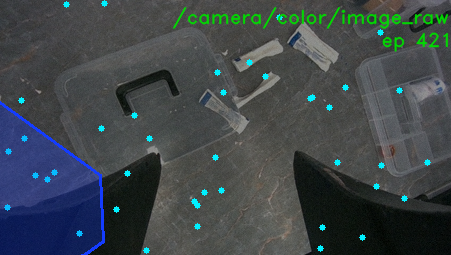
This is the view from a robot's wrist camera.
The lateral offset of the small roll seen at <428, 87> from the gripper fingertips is 0.345 m right.
